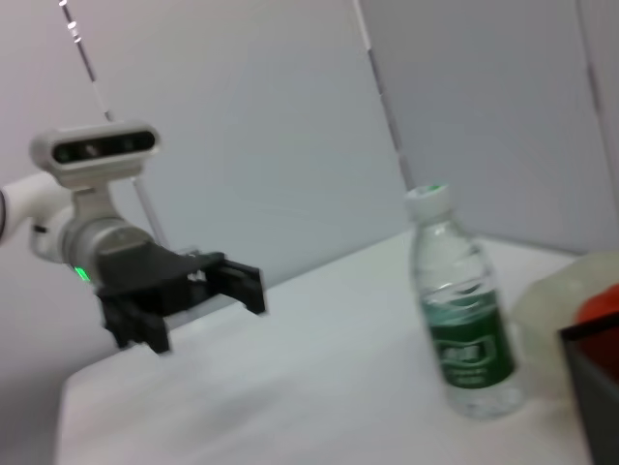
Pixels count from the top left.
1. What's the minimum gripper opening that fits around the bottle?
5.6 centimeters.
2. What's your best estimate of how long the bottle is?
18.5 centimeters.
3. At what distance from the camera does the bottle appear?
42.1 centimeters.
